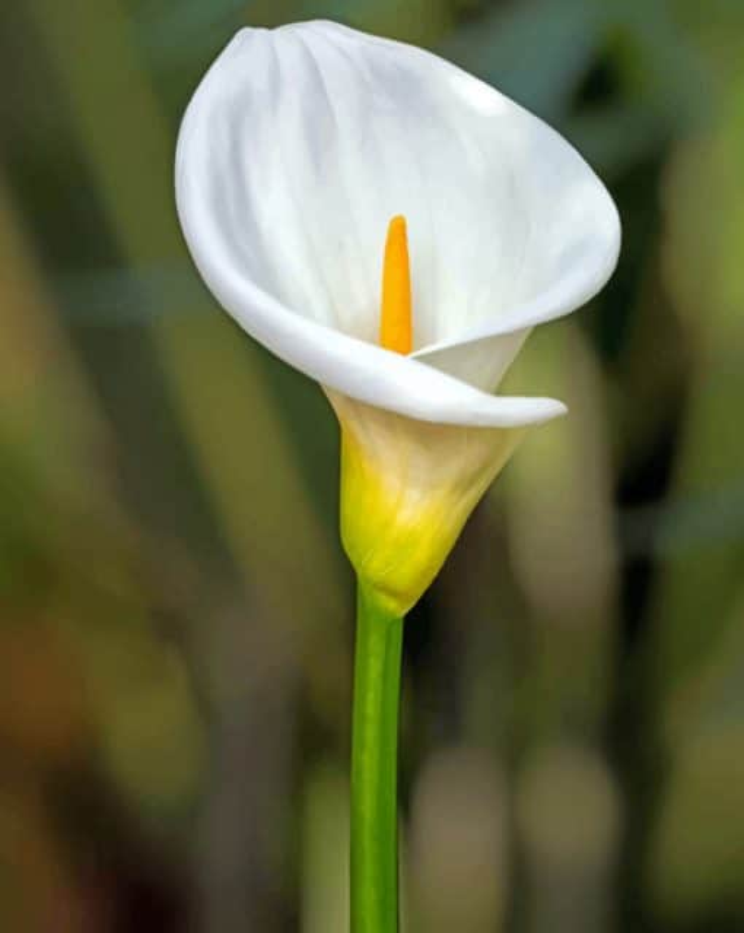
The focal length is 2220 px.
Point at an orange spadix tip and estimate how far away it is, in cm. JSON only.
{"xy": [396, 291], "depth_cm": 54.3}
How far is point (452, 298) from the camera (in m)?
0.58
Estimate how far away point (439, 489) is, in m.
0.53
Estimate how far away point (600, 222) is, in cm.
53.0
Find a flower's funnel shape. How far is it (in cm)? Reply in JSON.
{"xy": [321, 259], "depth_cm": 55.6}
